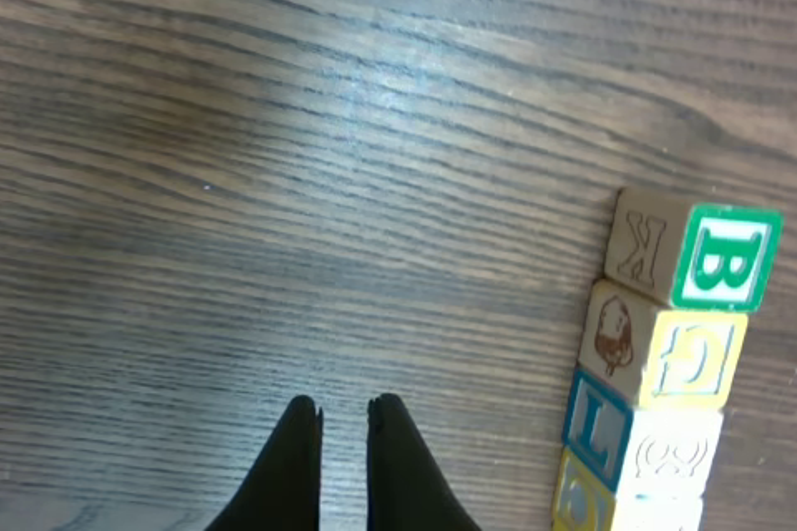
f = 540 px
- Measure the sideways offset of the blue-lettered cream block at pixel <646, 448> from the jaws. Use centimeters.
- Right: 9.2 centimeters
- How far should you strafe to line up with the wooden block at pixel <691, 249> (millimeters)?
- Right: 96 millimeters
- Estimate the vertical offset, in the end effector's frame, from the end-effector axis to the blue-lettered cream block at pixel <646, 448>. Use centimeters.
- Down: 5.4 centimeters
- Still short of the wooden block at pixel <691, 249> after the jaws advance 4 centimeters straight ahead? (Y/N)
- Y
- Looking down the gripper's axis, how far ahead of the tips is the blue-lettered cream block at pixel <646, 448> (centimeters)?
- 4.3 centimeters
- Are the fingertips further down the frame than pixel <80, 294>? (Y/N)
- Y
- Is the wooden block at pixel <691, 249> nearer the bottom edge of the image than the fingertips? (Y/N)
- N
